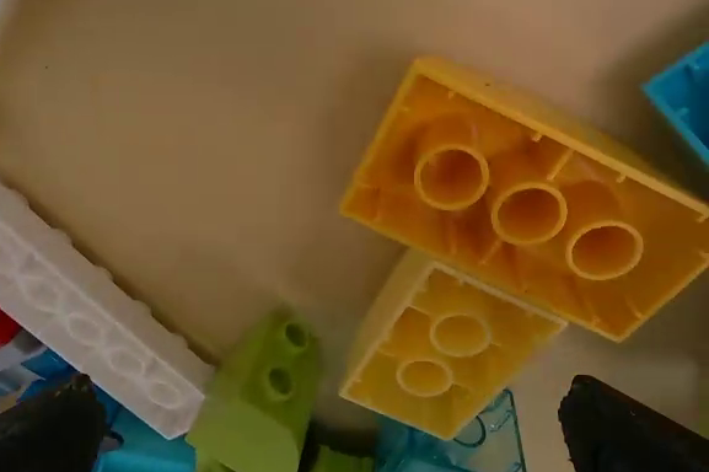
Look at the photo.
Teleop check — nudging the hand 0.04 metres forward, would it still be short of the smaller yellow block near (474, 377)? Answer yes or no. no
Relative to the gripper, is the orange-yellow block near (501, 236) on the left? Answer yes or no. no
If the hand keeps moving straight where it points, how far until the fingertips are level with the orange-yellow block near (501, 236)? Approximately 1.1 centimetres.
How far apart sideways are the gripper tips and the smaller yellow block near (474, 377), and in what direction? It's 3.5 centimetres to the right.
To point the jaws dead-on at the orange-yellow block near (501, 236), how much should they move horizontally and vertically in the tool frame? Shift 3.3 centimetres to the right and 3.1 centimetres up.
